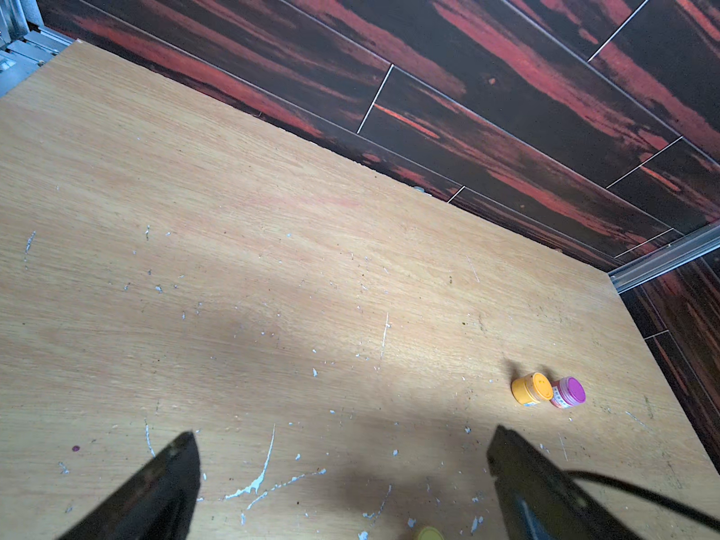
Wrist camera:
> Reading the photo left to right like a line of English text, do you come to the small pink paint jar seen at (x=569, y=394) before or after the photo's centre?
after
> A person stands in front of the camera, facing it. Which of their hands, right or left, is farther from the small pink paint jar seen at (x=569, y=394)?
right
